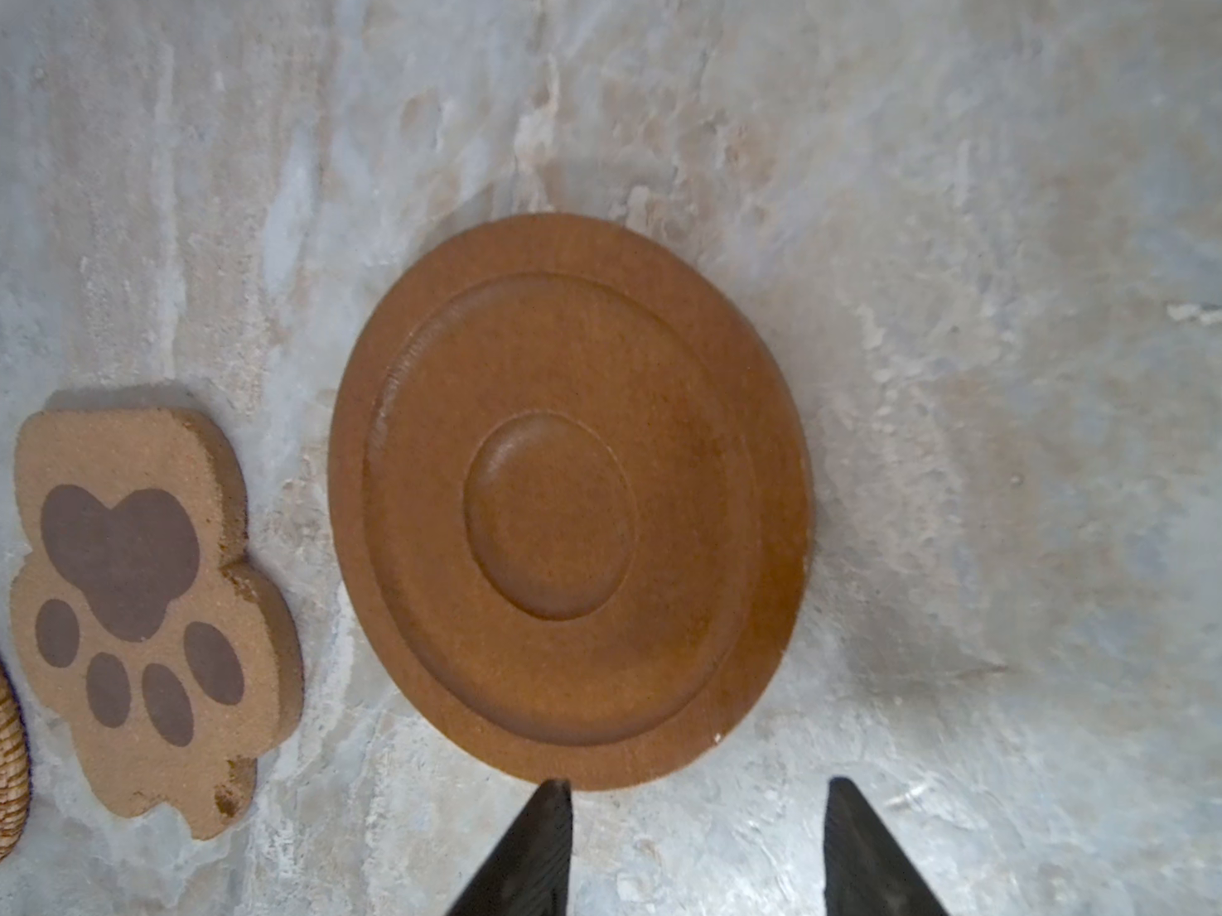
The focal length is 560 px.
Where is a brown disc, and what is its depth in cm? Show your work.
Location: (567, 468)
Edges: (553, 215), (587, 788)
Size in the image = sqrt((587 - 553)^2 + (788 - 215)^2) = 574 px
Physical size: about 11.0 cm
Distance from the camera = focal length * physical size / size in the image = 560 * 11.0 / 574 = 10.7 cm
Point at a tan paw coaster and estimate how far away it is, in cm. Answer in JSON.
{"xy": [152, 630], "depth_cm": 16.0}
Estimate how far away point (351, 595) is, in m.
0.133
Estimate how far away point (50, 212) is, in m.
0.159
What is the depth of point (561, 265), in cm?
10.6
